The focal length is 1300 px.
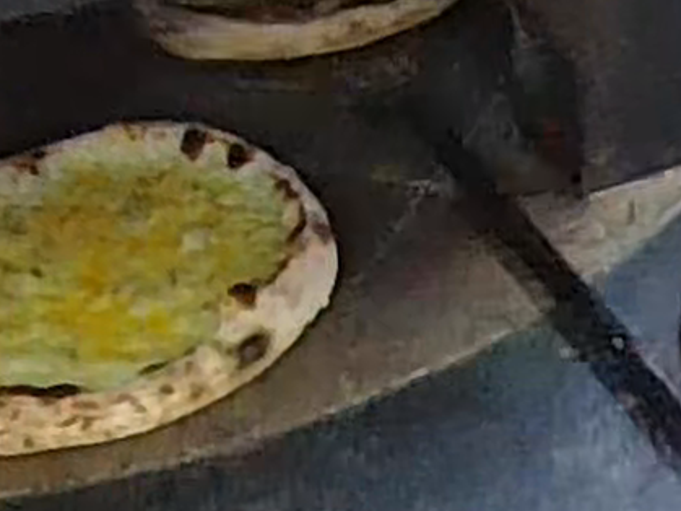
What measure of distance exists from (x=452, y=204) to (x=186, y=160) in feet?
0.586

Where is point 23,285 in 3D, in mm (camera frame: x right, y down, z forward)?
(-181, 17, 738)

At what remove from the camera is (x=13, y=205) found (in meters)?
0.811

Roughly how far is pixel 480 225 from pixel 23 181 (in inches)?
11.71

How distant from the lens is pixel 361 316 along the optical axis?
70.2 centimetres

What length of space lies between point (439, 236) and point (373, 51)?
264mm

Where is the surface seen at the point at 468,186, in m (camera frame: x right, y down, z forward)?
(0.077, -0.042, 0.783)

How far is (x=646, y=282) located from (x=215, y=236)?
247mm

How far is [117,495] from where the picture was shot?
61.6 cm

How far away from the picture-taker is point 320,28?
0.956 m

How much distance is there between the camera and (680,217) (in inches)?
29.65

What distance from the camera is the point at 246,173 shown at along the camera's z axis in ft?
2.649

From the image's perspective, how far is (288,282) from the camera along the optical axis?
2.267ft

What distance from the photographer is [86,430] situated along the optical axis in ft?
2.086

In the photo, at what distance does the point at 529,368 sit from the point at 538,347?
1.7cm

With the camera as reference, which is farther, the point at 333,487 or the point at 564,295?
the point at 564,295

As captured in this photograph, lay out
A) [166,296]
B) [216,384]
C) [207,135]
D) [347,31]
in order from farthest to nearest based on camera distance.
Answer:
1. [347,31]
2. [207,135]
3. [166,296]
4. [216,384]

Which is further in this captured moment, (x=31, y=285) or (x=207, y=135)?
(x=207, y=135)

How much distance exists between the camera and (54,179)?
0.831 meters

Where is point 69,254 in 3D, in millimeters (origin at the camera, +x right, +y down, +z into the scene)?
(-160, 0, 762)

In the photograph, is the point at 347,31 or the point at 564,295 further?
the point at 347,31

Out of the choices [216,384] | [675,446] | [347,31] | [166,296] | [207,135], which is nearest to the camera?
[675,446]

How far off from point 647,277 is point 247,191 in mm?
248
